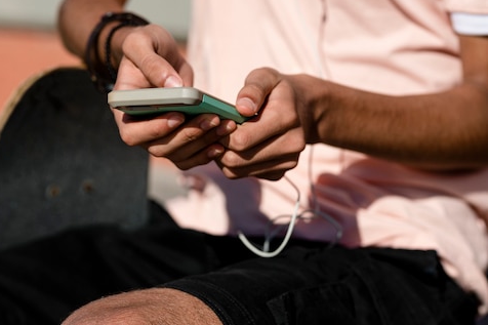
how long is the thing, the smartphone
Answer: 0.12m
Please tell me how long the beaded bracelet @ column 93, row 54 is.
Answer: 0.08m
